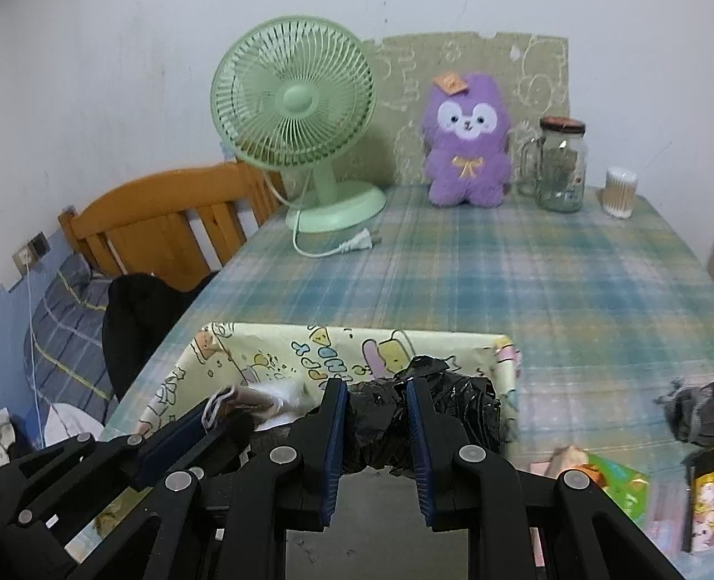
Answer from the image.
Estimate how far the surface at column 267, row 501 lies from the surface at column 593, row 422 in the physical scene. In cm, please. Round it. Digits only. 25
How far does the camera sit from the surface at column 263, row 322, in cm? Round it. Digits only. 37
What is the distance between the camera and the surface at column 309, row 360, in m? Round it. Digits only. 0.20
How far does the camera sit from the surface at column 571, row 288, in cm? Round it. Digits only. 32
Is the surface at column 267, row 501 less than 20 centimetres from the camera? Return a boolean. true
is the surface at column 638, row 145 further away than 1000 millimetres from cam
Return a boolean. false
